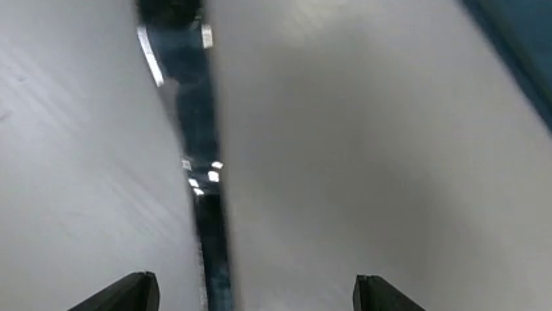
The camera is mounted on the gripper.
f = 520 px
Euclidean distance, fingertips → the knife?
The separation between the fingertips and the knife measures 8.1 cm.
